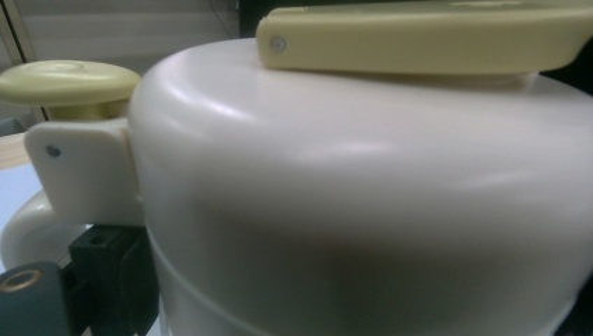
Does the spot at (83, 23) appear closer to the camera than the spot at (272, 30) in this picture? Reply YES or NO.
NO.

Does the spot at (497, 247) appear closer to the camera than the spot at (146, 34) in this picture? Reply YES or NO.
YES.

Does the spot at (515, 290) appear closer to the camera than the spot at (168, 46) in this picture? Reply YES or NO.
YES.

Tell me the distance between the camera and the spot at (505, 41). Roughly is fine.
Approximately 5 centimeters.

How far is the spot at (497, 247) away from the spot at (83, 23)? Roughly is fine.
Approximately 142 centimeters.

distance from the spot at (272, 30) to the spot at (505, 41)? Roughly is fine.
Approximately 4 centimeters.

